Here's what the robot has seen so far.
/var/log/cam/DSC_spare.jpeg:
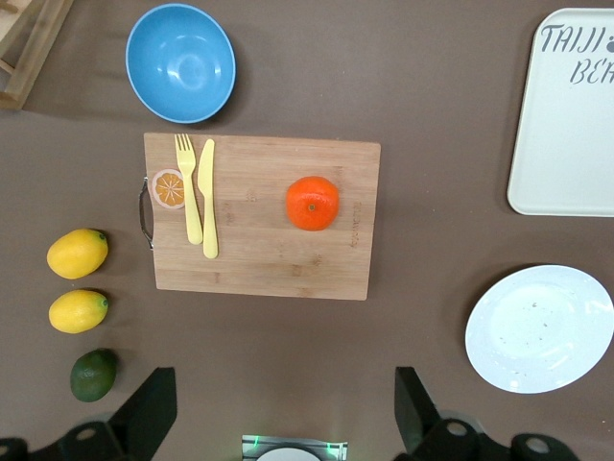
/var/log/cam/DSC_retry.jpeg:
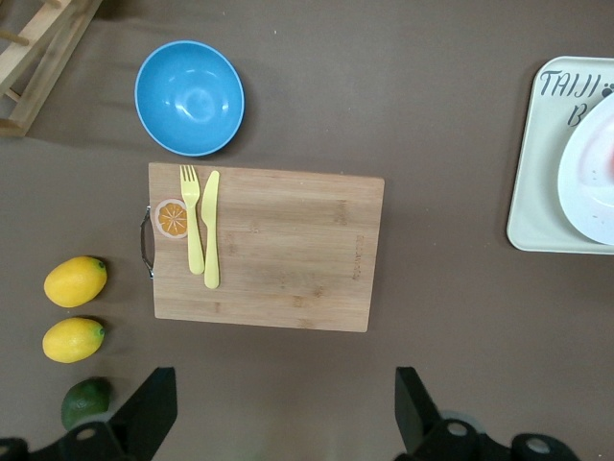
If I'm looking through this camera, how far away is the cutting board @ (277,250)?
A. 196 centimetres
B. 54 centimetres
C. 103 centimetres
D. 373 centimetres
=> B
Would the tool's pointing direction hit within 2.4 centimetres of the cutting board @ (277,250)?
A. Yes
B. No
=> B
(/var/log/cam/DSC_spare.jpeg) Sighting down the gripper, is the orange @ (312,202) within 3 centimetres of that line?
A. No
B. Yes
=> A
